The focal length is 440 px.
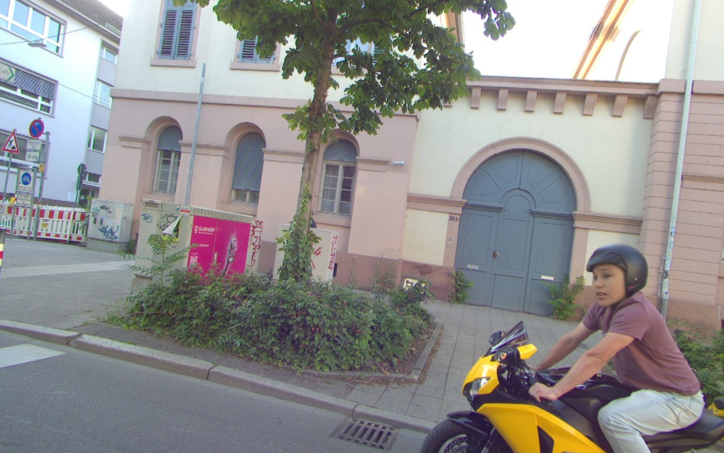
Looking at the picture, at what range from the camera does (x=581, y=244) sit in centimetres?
1029

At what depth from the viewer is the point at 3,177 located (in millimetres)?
21489

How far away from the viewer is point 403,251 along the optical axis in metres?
11.4

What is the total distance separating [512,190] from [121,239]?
1081 cm

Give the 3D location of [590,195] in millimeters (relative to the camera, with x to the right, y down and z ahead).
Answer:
(5444, -705, 10272)

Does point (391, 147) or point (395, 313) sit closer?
point (395, 313)

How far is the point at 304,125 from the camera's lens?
5861 mm

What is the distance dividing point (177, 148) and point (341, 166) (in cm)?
515

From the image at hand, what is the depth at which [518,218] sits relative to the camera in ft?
35.8

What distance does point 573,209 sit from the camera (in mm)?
10568

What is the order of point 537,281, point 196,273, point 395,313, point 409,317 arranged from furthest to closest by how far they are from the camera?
point 537,281 > point 409,317 > point 395,313 > point 196,273

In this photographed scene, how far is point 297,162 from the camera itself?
1188cm

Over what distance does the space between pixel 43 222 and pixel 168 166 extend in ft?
14.9

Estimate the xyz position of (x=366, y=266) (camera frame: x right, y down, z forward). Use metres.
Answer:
(0.11, 0.97, 11.11)

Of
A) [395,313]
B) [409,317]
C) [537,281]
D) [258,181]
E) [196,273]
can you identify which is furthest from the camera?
[258,181]

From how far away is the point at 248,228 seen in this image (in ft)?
25.7

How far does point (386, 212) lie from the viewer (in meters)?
11.1

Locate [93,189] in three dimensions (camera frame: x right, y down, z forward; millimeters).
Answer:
(-15885, -2096, 26796)

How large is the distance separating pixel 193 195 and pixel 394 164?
5.81 m

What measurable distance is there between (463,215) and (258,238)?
5187 mm

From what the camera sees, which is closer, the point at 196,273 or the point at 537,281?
the point at 196,273

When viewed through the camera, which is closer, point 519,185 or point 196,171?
point 519,185

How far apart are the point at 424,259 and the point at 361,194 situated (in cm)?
228
